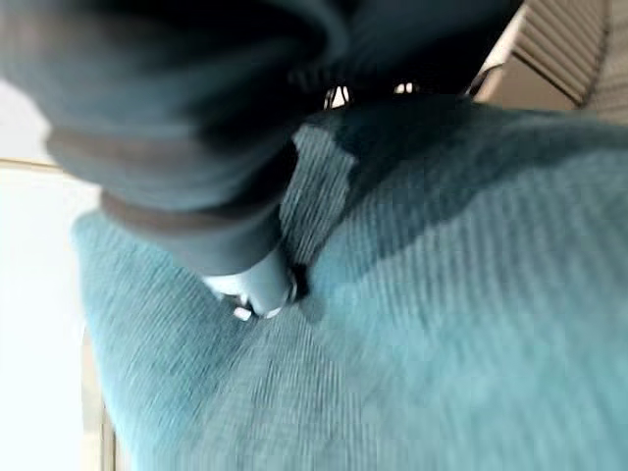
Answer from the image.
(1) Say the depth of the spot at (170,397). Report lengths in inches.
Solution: 3.8 inches from the camera.
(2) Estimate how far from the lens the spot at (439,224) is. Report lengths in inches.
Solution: The spot at (439,224) sits about 3.0 inches away.
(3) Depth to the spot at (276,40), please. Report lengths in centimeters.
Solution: It's about 6.1 centimeters away.
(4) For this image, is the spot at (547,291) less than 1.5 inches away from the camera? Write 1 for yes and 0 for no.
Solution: 0
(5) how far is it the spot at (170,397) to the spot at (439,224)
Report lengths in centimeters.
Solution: Best guess: 9.3 centimeters.
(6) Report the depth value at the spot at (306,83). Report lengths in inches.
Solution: I'd say 2.9 inches.
